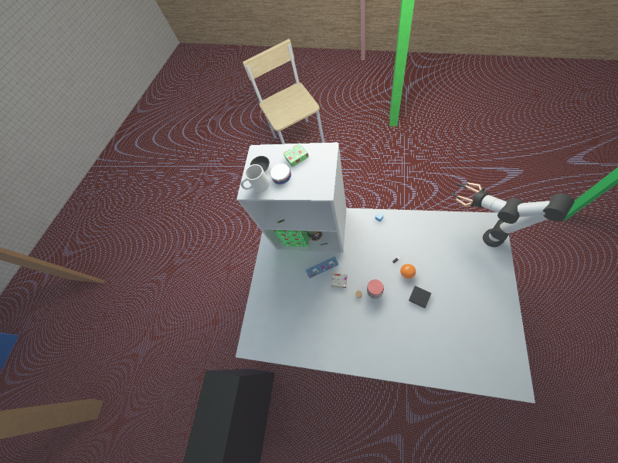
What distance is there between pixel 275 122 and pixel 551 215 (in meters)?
2.040

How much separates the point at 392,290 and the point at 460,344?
391 mm

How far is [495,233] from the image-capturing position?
1421mm

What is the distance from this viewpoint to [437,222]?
5.349 feet

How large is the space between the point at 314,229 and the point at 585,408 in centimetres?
195.4

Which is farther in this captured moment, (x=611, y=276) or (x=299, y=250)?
(x=611, y=276)

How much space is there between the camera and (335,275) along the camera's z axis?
1.580 meters

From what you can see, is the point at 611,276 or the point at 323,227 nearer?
the point at 323,227

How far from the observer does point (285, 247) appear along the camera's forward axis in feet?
5.644

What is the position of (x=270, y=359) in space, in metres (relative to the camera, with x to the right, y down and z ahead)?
(-0.198, 0.663, 1.485)

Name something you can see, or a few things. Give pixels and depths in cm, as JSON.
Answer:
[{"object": "bowl", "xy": [261, 161], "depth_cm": 125.7}, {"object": "box", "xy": [339, 280], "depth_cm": 156.3}, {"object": "jar", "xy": [375, 288], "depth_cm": 144.6}]

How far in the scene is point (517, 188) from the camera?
7.646 feet

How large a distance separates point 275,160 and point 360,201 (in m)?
1.416

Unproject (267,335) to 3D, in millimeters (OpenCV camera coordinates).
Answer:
(-222, 558, 1537)

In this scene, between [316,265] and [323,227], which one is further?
[316,265]

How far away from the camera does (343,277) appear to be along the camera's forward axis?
1567 mm

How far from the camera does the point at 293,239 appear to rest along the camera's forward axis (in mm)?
1613

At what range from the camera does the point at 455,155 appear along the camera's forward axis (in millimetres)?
2559
